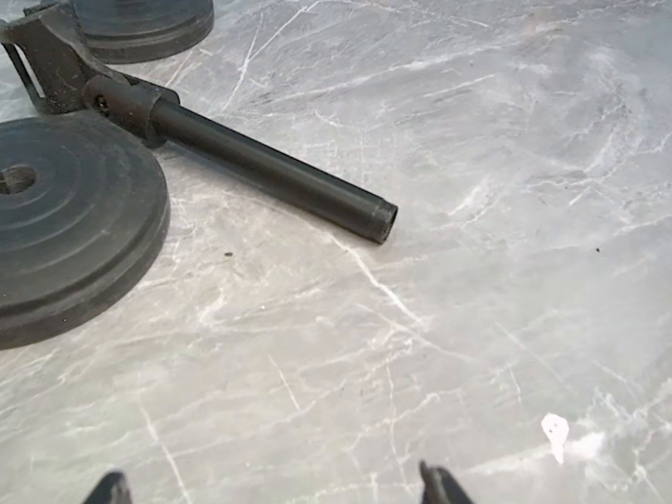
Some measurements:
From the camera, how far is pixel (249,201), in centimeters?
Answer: Approximately 24.1 cm.
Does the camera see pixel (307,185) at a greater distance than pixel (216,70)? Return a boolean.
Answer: false
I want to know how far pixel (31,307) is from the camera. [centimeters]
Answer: Maybe 17.7 cm.
